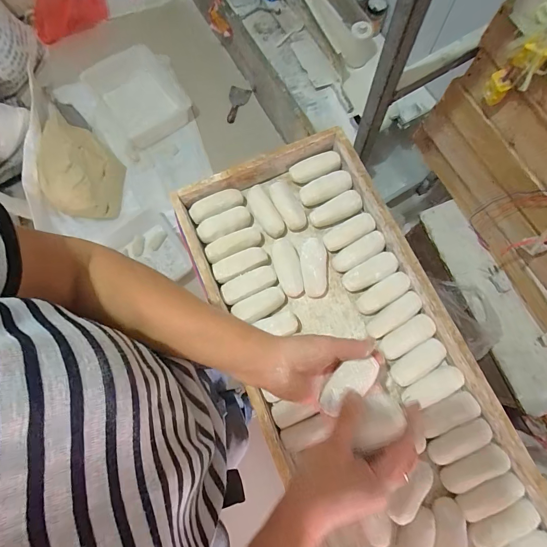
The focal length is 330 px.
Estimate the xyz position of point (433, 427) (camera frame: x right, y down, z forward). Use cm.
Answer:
(21.9, 21.1, 45.3)

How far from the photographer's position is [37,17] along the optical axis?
167.3cm

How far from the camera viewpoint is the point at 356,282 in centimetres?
49.6

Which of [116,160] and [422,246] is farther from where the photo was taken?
[116,160]

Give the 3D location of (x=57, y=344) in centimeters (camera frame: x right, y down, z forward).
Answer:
(-12.9, 4.2, 19.8)

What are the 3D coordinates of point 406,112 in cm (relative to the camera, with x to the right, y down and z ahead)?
(41.8, -50.8, 104.4)

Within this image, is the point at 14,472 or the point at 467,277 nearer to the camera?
the point at 14,472

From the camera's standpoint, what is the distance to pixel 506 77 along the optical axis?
0.51m

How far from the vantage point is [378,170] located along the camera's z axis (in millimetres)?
1368

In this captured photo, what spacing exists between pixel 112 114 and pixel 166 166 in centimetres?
42.0

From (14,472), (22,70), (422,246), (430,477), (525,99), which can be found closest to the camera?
(14,472)

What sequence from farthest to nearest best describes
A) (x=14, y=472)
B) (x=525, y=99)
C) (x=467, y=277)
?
(x=467, y=277)
(x=525, y=99)
(x=14, y=472)

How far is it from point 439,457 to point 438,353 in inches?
5.38

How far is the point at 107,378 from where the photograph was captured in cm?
21.1

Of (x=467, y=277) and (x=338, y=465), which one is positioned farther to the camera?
(x=467, y=277)

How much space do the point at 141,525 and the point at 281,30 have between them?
4.453 ft

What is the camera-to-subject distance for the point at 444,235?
749mm

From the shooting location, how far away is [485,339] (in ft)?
2.07

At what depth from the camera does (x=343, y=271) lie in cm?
51.5

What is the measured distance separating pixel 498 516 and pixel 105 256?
1.859ft

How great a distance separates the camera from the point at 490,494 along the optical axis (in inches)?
16.90

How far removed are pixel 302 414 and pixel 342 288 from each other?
19.6 centimetres

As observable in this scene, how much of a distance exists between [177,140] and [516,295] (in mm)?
1326
